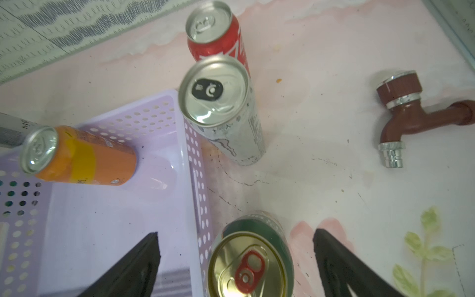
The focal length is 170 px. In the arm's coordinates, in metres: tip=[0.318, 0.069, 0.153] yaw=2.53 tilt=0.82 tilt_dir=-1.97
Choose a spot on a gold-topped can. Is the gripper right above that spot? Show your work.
Gold-topped can: at (251, 267)
Where the gripper would land: (244, 233)
Gap right in the picture ≈ 0.004 m
Gap up in the picture ≈ -0.020 m
Picture right, in the arm's axes = (cos(yaw), sin(yaw)) = (cos(2.53), sin(2.53)) = (-0.819, 0.574)
Picture up, in the arm's axes = (-sin(yaw), cos(yaw)) = (-0.574, -0.819)
Move = gap right × picture right + gap up × picture up = 0.004 × (-0.819, 0.574) + (-0.020) × (-0.574, -0.819) = (0.008, 0.019) m
Goal = tip + move = (0.318, 0.069) + (0.008, 0.019) = (0.326, 0.088) m
Distance to move = √(0.008² + 0.019²) = 0.021 m
Lined up (within 0.02 m)? 0.021 ≥ 0.02, so no
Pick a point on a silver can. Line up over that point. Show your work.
Silver can: at (216, 100)
Where the gripper would land: (244, 233)
Gap right in the picture ≈ -0.013 m
Gap up in the picture ≈ 0.083 m
Picture right, in the arm's axes = (cos(yaw), sin(yaw)) = (cos(2.53), sin(2.53)) = (-0.819, 0.574)
Picture up, in the arm's axes = (-sin(yaw), cos(yaw)) = (-0.574, -0.819)
Move = gap right × picture right + gap up × picture up = -0.013 × (-0.819, 0.574) + 0.083 × (-0.574, -0.819) = (-0.037, -0.075) m
Goal = tip + move = (0.318, 0.069) + (-0.037, -0.075) = (0.281, -0.006) m
Distance to move = √((-0.037)² + (-0.075)²) = 0.084 m
Lined up before the move (within 0.02 m)? 0.084 ≥ 0.02, so no
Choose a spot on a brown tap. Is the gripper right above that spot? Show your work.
Brown tap: at (399, 90)
Where the gripper would land: (244, 233)
Gap right in the picture ≈ 0.175 m
Gap up in the picture ≈ 0.140 m
Picture right, in the arm's axes = (cos(yaw), sin(yaw)) = (cos(2.53), sin(2.53)) = (-0.819, 0.574)
Picture up, in the arm's axes = (-sin(yaw), cos(yaw)) = (-0.574, -0.819)
Move = gap right × picture right + gap up × picture up = 0.175 × (-0.819, 0.574) + 0.140 × (-0.574, -0.819) = (-0.224, -0.014) m
Goal = tip + move = (0.318, 0.069) + (-0.224, -0.014) = (0.094, 0.055) m
Distance to move = √((-0.224)² + (-0.014)²) = 0.224 m
Lined up (within 0.02 m)? 0.224 ≥ 0.02, so no
